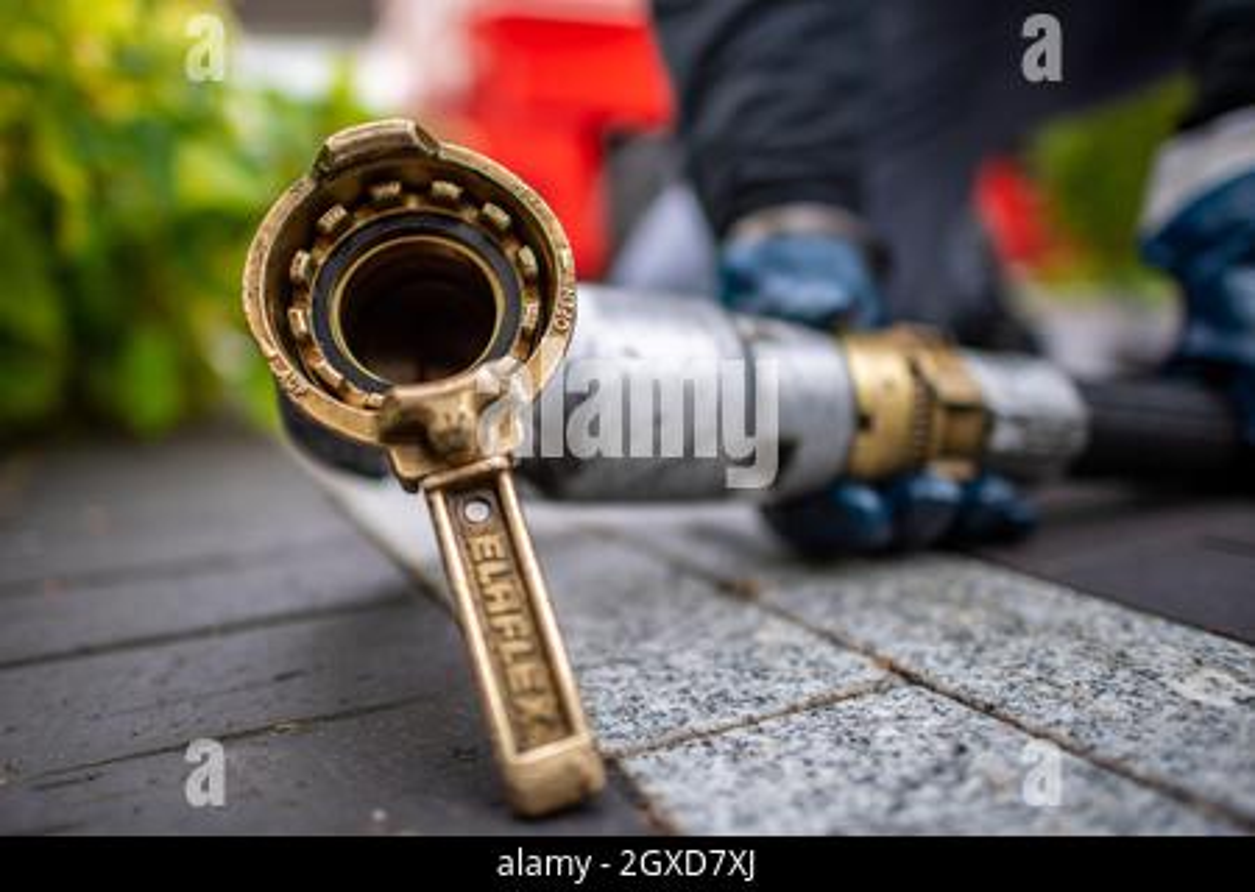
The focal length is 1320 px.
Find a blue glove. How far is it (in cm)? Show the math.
Position in the image: (857, 505)
Opposite edges: (768, 238), (924, 547)
Size in the image = sqrt((924 - 768)**2 + (547 - 238)**2) = 346 px
Real size ~ 15.0 cm
Distance from the camera = focal length * real size / size in the image = 1320 * 15.0 / 346 = 57.2 cm
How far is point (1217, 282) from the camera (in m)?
0.653
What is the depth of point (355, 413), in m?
0.408
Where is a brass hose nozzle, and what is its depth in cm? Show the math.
Position in the image: (433, 383)
Opposite edges: (361, 126), (561, 806)
Size in the image = sqrt((561 - 361)**2 + (806 - 126)**2) = 709 px
Real size ~ 22.4 cm
Distance from the camera = focal length * real size / size in the image = 1320 * 22.4 / 709 = 41.7 cm
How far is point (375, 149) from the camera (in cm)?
41.1
